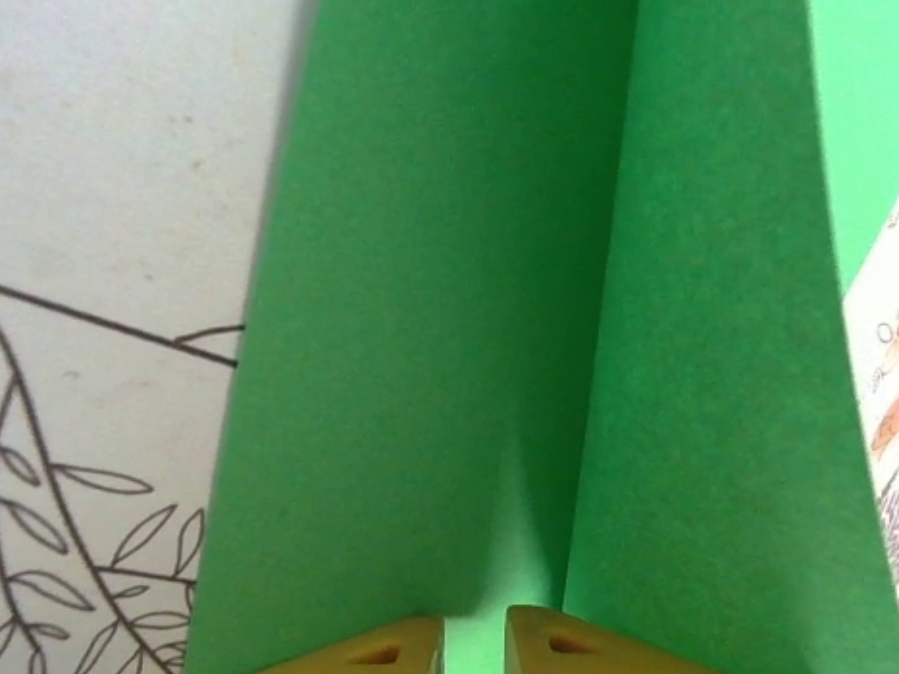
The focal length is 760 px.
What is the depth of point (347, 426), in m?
0.068
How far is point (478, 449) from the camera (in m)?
0.081
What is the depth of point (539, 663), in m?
0.075
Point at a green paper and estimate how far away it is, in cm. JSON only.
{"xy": [399, 470], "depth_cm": 7.5}
